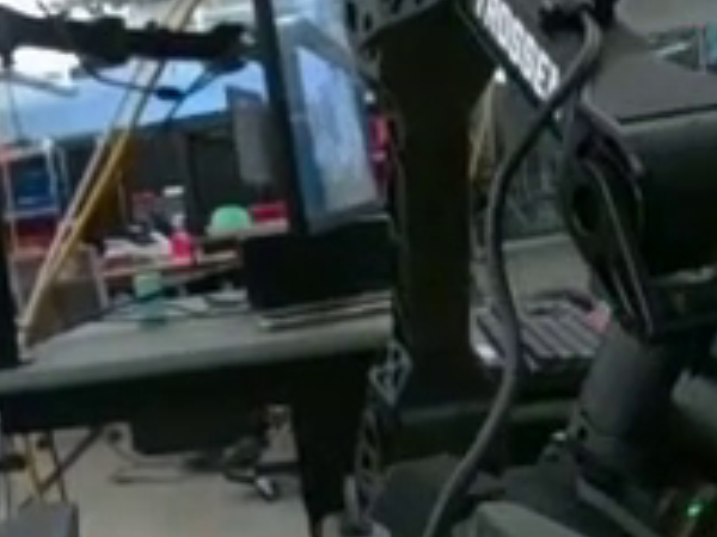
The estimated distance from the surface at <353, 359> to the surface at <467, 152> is 0.373 m.
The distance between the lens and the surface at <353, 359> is 1.012 m.
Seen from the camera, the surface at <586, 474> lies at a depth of 0.459 m.
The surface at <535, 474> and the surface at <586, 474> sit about 0.027 m from each other.
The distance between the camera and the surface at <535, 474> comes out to 0.480 m.
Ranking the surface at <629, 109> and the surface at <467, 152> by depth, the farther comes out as the surface at <467, 152>.
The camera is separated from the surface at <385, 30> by 0.633 m.
